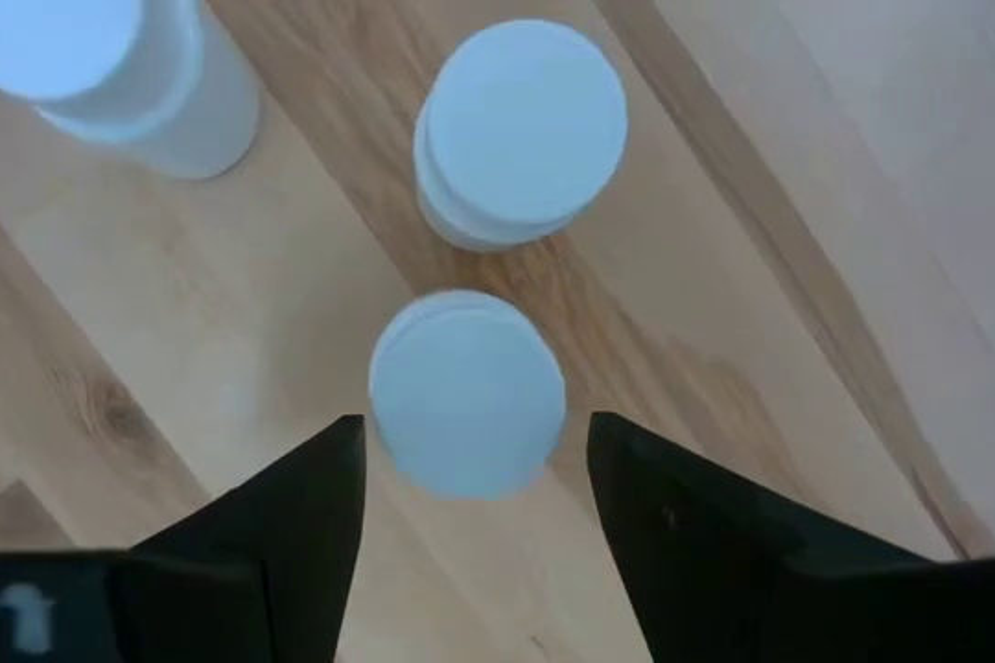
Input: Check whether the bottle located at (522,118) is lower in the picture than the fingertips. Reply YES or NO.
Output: NO.
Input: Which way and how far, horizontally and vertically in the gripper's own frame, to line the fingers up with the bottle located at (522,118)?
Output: You'd move 0.2 in right and 2.2 in up.
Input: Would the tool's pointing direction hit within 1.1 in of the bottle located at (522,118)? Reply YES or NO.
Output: NO.
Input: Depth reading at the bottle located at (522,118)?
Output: Looks like 4.0 in.
